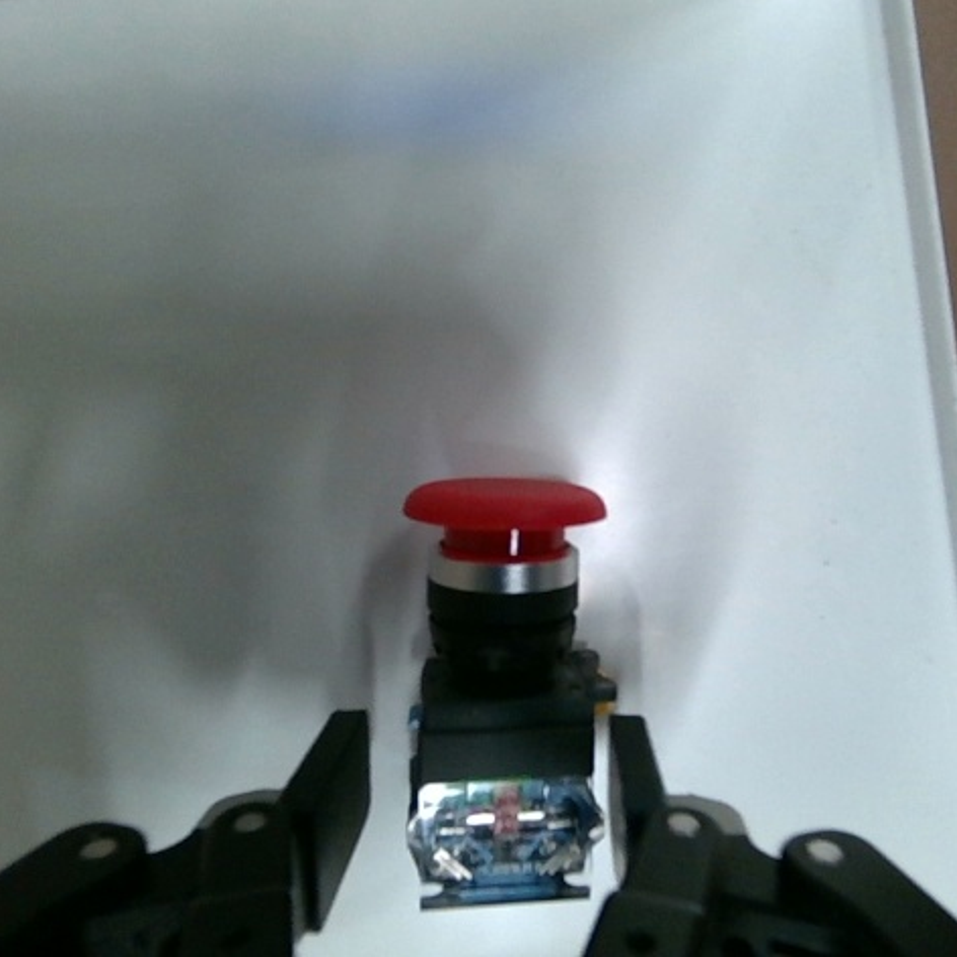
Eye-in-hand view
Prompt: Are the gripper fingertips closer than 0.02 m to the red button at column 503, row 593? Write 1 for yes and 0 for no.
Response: 0

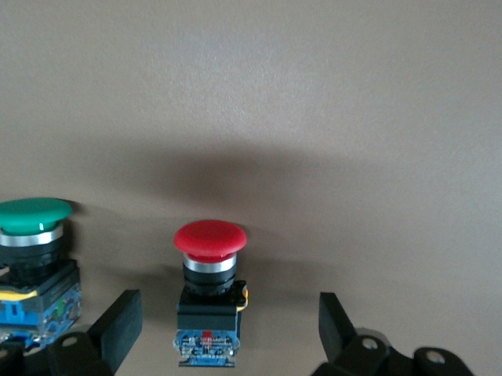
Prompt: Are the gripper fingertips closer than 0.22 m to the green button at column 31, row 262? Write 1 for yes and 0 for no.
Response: 1

